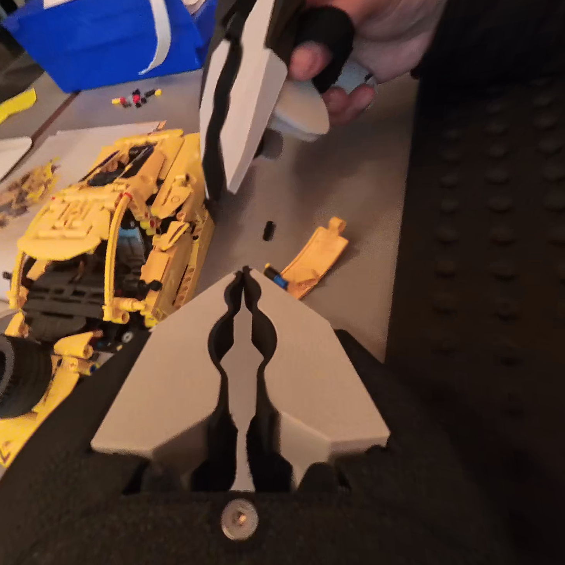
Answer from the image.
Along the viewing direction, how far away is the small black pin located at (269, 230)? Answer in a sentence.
The small black pin located at (269, 230) has a depth from the camera of 23.9 centimetres.
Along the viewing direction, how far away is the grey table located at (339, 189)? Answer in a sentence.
The grey table located at (339, 189) has a depth from the camera of 25.4 centimetres.
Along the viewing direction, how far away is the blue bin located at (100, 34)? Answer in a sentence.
The blue bin located at (100, 34) has a depth from the camera of 40.8 centimetres.
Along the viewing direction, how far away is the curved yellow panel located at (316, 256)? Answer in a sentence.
The curved yellow panel located at (316, 256) has a depth from the camera of 21.4 centimetres.
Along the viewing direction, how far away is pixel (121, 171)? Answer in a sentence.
Pixel (121, 171) has a depth from the camera of 21.7 centimetres.
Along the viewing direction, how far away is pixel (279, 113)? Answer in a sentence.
Pixel (279, 113) has a depth from the camera of 17.0 centimetres.
